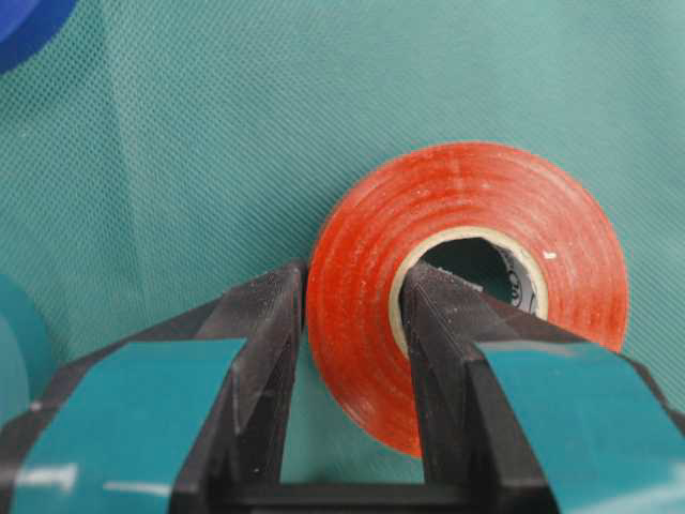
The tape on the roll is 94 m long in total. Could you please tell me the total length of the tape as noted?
94 m
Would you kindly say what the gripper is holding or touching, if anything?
The side of the tape roll
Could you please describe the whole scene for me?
A roll of orange-red tape with a pale core lies on a teal-green textured surface. Two dark gripper fingers with teal sections reach in from the bottom of the view. Parts of a blue object and a teal object are visible along the left edge.
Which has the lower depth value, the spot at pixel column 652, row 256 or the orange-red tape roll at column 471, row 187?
The orange-red tape roll at column 471, row 187
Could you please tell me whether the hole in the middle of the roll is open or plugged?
Open
